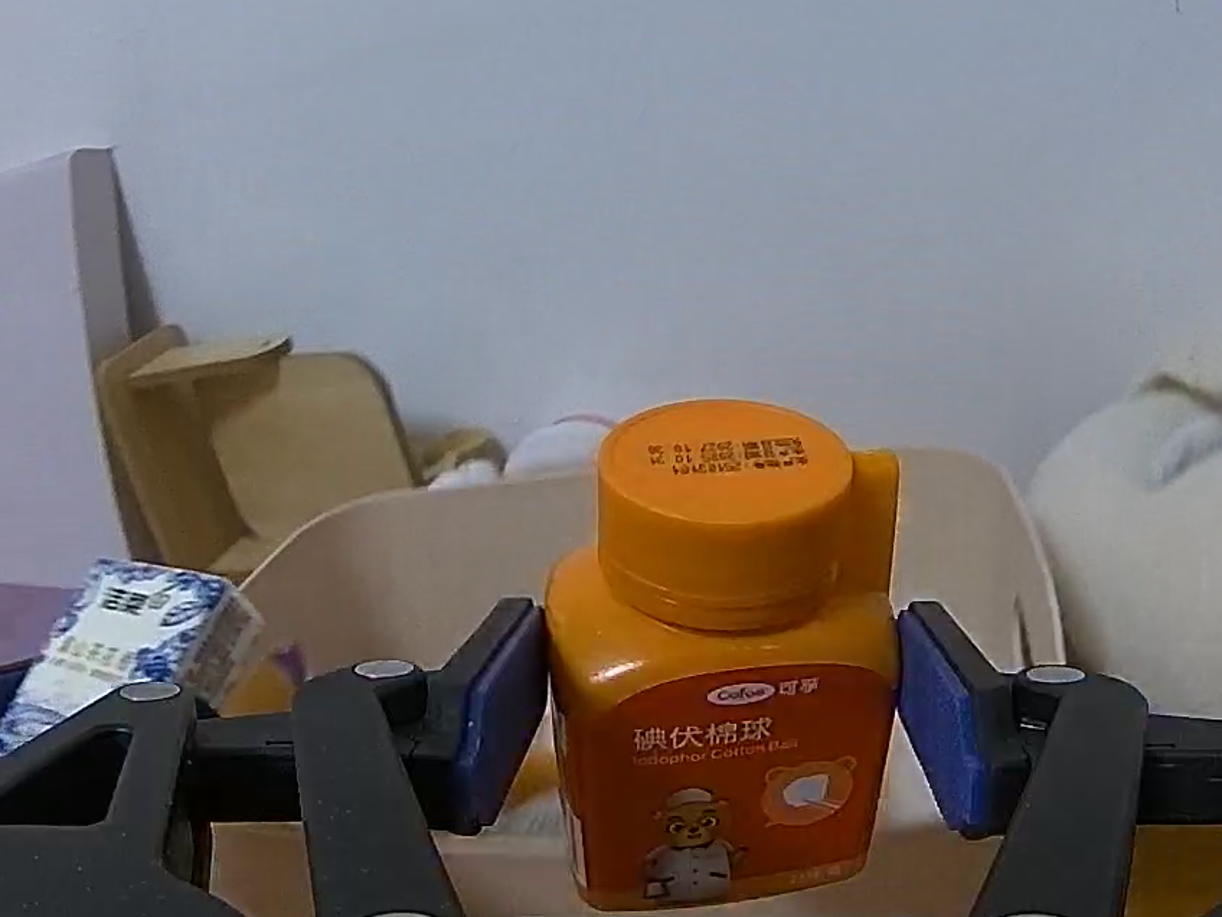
the orange bottle seen at <724, 627> width (real): 43 millimetres
further back: the orange bottle seen at <724, 627> or the beige plastic container seen at <386, 576>: the beige plastic container
range to the blue-and-white tissue pack seen at <139, 620>: 213 millimetres
